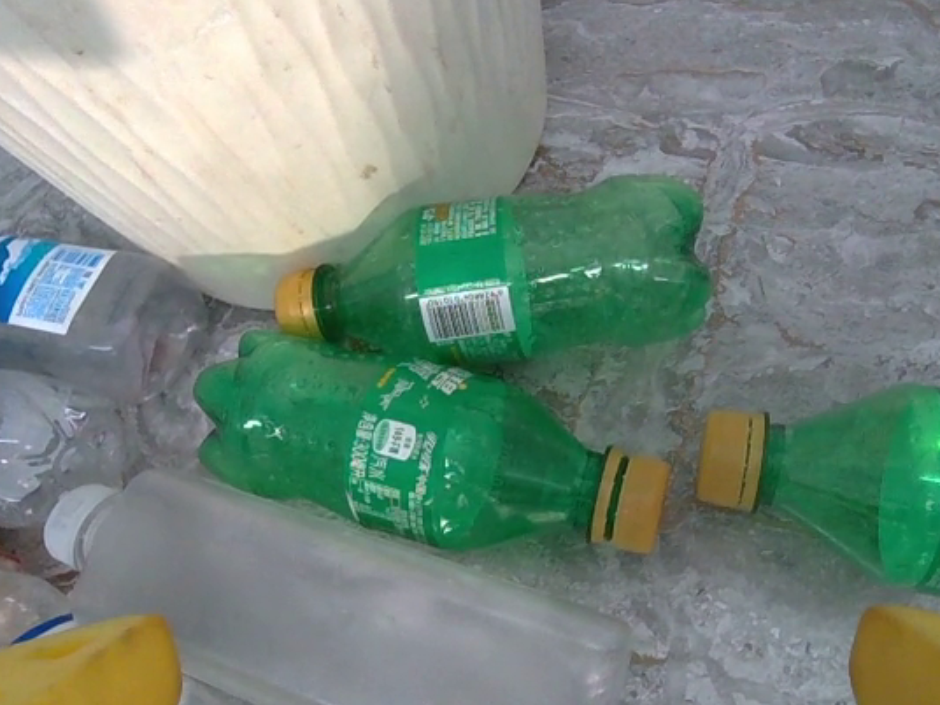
(1) Measure the width of the green bottle @ (504, 279) from the image. Roughly is fine.
Solution: 6cm
(2) How long is the green bottle @ (504, 279) at its longest point? Roughly is fine.
Solution: 15cm
(3) I need to know which of the green bottle @ (504, 279) and the frosted bottle @ (477, 683) is farther from the camera.
Solution: the green bottle
(4) Estimate depth: the white cap. Roughly is fine.
Solution: 24cm
